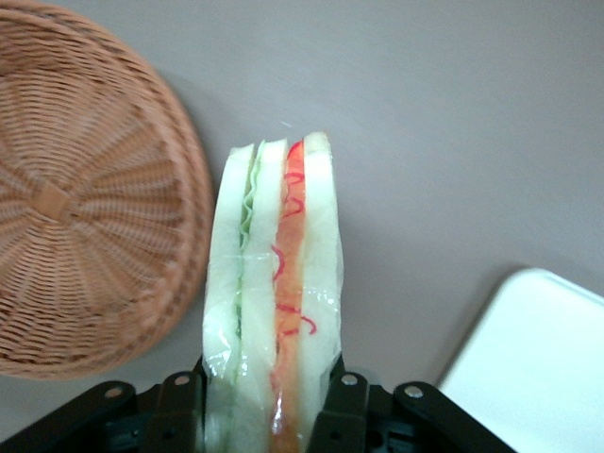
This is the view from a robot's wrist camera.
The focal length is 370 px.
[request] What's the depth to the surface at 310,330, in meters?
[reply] 0.116
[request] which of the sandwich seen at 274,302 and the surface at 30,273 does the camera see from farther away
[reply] surface at 30,273
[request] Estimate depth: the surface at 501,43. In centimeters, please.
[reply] 30.5
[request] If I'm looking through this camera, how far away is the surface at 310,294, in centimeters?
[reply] 12.1
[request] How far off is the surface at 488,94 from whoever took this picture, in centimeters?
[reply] 31.2
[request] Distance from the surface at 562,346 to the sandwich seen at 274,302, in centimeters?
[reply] 36.1
